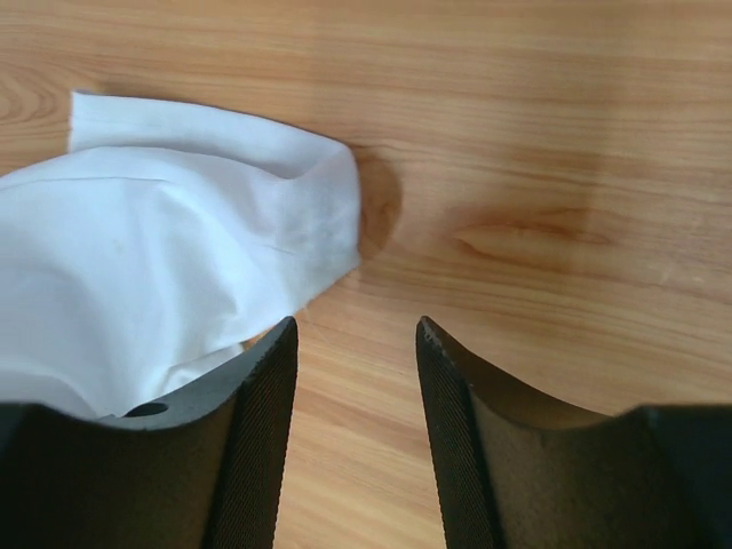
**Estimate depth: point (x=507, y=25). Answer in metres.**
0.126

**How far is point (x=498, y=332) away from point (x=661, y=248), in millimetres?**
55

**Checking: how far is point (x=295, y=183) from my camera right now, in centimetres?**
15.1

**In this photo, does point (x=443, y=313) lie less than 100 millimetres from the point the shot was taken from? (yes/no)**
no

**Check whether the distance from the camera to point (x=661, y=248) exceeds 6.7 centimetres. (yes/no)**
yes

